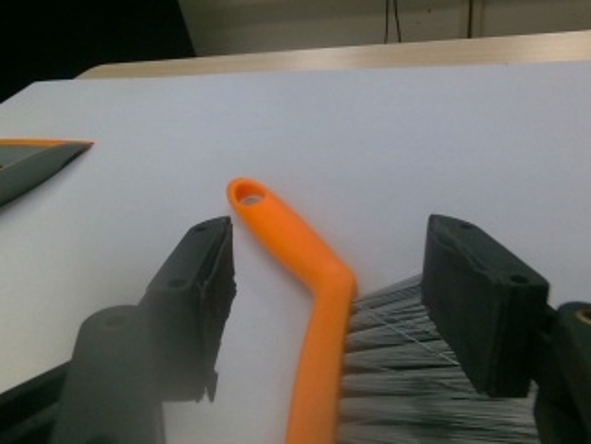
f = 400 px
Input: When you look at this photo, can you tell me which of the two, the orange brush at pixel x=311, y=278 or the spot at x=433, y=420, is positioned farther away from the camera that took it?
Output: orange brush at pixel x=311, y=278
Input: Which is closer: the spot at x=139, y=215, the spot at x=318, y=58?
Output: spot at x=139, y=215
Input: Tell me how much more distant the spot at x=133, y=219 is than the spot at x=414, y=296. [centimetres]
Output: 10.8
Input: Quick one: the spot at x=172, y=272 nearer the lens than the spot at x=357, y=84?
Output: yes
